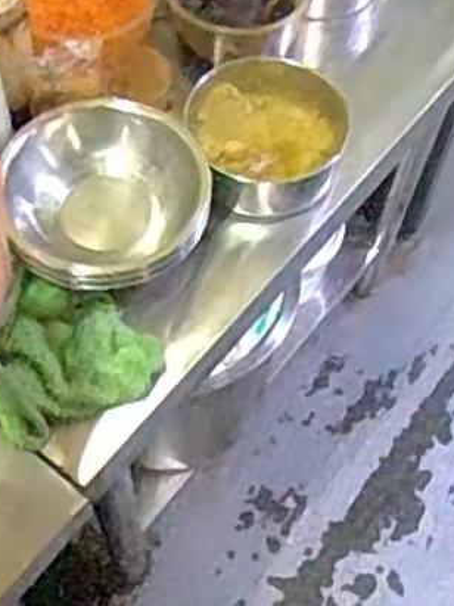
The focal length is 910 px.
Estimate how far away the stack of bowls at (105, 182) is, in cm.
74.7
